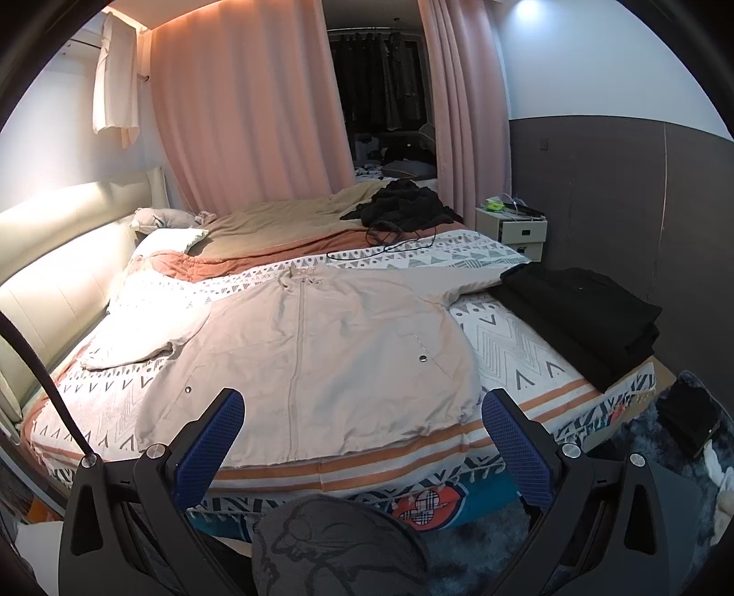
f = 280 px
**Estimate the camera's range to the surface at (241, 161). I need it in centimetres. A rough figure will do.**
159

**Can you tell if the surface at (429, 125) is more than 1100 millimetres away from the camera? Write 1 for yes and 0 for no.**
1

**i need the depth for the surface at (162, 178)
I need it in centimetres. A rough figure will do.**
144

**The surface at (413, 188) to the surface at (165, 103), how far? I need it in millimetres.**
1786

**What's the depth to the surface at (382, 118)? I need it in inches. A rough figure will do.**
78

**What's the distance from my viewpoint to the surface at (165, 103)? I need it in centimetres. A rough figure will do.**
124

